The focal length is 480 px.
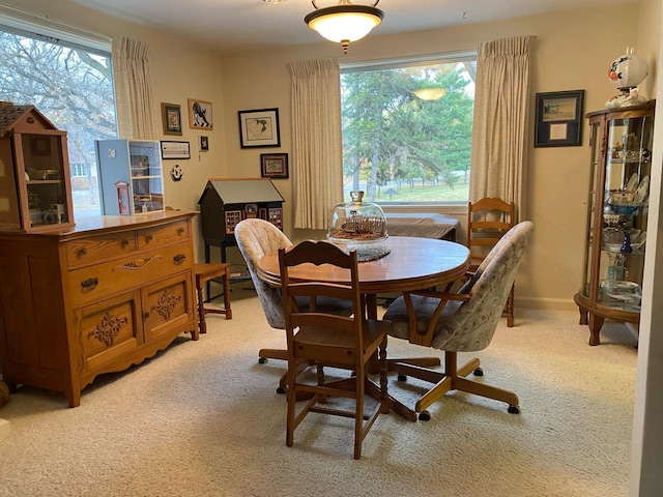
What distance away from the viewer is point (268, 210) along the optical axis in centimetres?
454

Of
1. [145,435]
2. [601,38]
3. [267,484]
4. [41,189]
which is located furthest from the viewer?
[601,38]

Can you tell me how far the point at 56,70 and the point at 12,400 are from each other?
2129 mm

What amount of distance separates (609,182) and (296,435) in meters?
2.66

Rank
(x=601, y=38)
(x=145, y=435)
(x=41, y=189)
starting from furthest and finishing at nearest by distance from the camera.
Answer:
1. (x=601, y=38)
2. (x=41, y=189)
3. (x=145, y=435)

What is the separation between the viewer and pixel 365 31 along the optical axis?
8.59 ft

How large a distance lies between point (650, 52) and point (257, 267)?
3033 mm

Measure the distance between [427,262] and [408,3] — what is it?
2.12 meters

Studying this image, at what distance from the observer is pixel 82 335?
8.54ft

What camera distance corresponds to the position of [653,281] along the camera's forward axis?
1.38 metres

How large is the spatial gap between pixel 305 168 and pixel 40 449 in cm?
317

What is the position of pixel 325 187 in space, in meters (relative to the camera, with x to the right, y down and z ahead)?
(-0.05, -0.58, 4.60)

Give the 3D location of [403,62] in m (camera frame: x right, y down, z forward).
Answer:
(0.65, -1.68, 4.36)

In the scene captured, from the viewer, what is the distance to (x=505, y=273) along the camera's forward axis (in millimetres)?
2205

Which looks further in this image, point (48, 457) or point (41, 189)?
point (41, 189)

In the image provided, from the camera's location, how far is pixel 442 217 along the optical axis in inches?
163

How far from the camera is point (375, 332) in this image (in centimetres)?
222

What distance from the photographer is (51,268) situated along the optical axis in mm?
2479

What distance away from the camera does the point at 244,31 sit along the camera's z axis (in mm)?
4082

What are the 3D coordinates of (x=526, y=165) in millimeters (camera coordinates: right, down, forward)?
(1619, -692, 4008)

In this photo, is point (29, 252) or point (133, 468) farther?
point (29, 252)

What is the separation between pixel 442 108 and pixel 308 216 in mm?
1598
